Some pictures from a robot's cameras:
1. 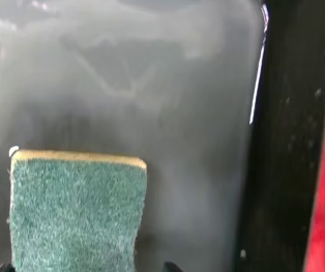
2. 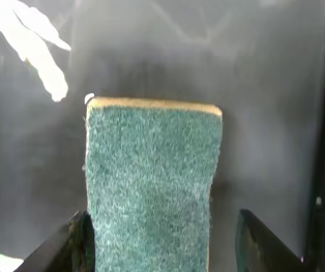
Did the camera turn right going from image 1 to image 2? no
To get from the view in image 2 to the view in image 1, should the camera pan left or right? right
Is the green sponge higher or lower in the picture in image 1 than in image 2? lower
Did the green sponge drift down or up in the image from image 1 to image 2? up
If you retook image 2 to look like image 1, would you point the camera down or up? up
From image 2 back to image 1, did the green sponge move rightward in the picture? no
